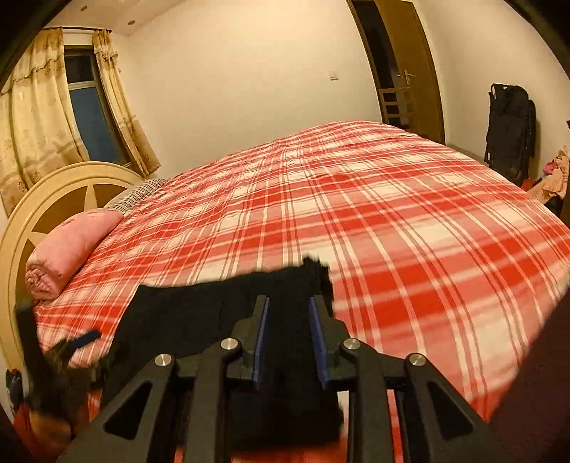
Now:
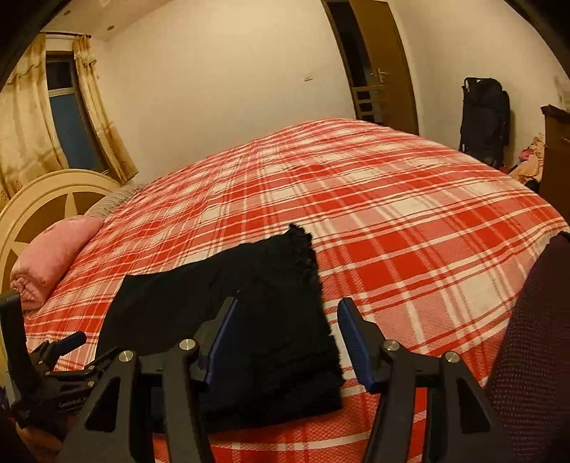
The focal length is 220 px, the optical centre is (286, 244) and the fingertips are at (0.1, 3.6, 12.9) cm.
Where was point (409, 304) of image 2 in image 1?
[421, 346]
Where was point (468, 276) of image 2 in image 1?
[484, 319]
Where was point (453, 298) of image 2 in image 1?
[465, 343]
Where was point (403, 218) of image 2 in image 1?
[426, 247]
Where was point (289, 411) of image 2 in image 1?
[291, 437]
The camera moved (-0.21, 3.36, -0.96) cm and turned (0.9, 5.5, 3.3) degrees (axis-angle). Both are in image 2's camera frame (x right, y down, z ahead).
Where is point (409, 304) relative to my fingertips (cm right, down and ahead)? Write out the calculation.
In image 1: (421, 346)
Lens distortion: too large to triangulate
Estimated depth ~ 17.7 cm
Right of the camera ~ 11.6 cm
Down from the camera ~ 5.6 cm
From the fingertips = (right, down, depth) - fingertips = (11.6, 5.6, 17.7) - (0.1, 3.6, 12.9) = (11.5, 2.0, 4.8) cm
Between the fingers? no
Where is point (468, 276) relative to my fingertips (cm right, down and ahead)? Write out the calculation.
In image 1: (484, 319)
Lens distortion: too large to triangulate
Estimated depth ~ 17.2 cm
Right of the camera ~ 19.4 cm
Down from the camera ~ 3.4 cm
From the fingertips = (right, down, depth) - fingertips = (19.4, 3.4, 17.2) - (0.1, 3.6, 12.9) = (19.3, -0.2, 4.3) cm
Between the fingers? no
